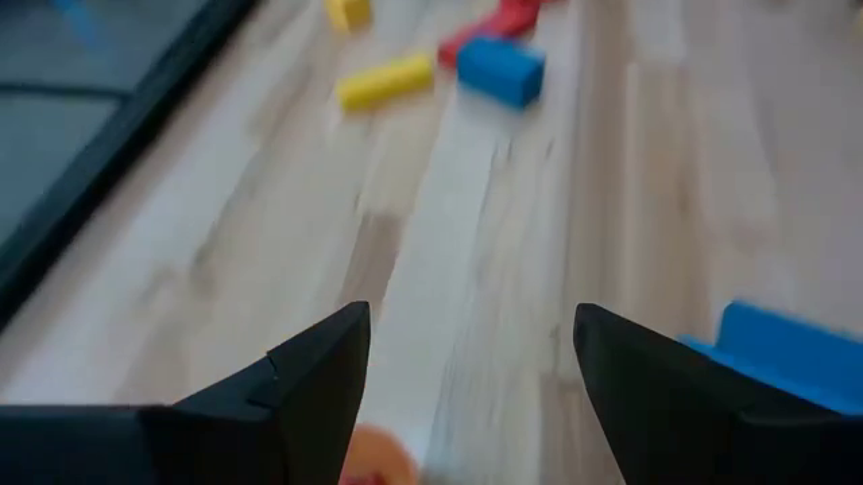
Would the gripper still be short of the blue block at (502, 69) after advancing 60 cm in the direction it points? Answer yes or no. No.
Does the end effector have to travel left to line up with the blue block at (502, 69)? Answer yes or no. No.
